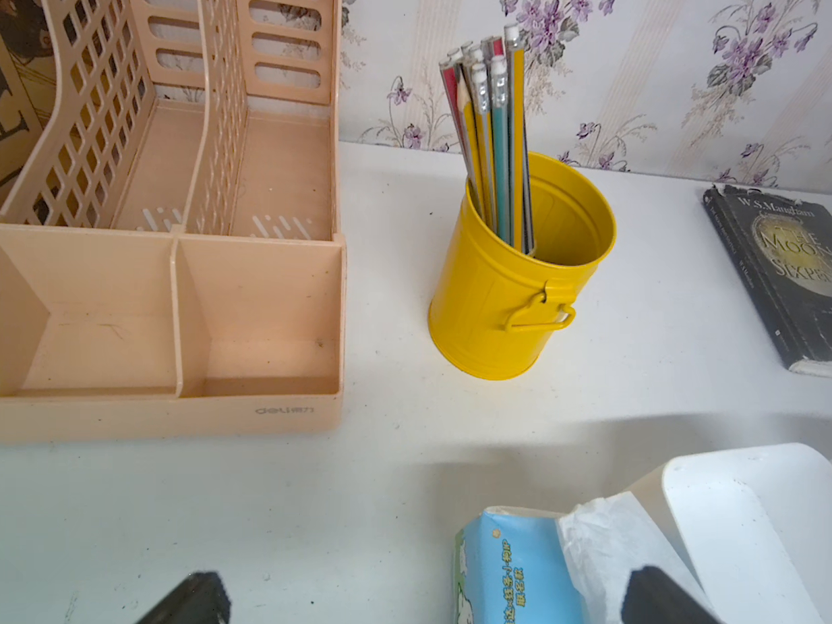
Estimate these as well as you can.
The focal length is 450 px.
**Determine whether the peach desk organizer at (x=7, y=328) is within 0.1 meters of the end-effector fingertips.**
No

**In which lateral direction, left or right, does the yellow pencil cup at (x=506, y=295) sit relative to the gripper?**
Right

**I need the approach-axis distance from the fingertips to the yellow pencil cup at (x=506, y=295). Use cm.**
~18 centimeters

